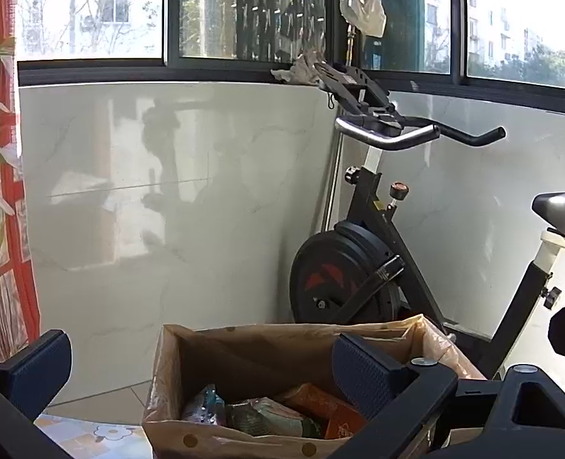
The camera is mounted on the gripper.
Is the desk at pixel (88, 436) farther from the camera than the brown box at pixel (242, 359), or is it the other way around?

the desk

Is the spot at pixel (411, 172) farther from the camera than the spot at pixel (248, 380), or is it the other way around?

the spot at pixel (411, 172)

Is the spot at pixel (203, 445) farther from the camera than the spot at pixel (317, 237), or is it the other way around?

the spot at pixel (317, 237)

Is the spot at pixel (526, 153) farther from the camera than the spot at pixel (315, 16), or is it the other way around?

the spot at pixel (315, 16)

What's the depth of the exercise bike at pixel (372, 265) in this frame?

1.36 m

